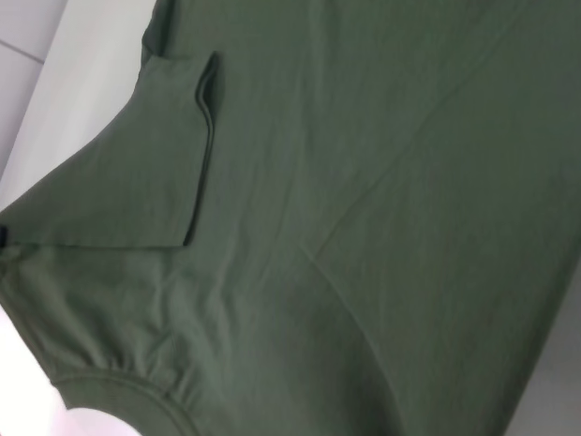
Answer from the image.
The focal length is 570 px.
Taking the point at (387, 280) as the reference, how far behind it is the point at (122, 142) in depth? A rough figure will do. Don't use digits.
Twenty-five centimetres

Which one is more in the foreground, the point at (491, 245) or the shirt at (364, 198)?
The point at (491, 245)

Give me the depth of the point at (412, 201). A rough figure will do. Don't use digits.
Thirty centimetres

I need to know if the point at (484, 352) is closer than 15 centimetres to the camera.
Nope

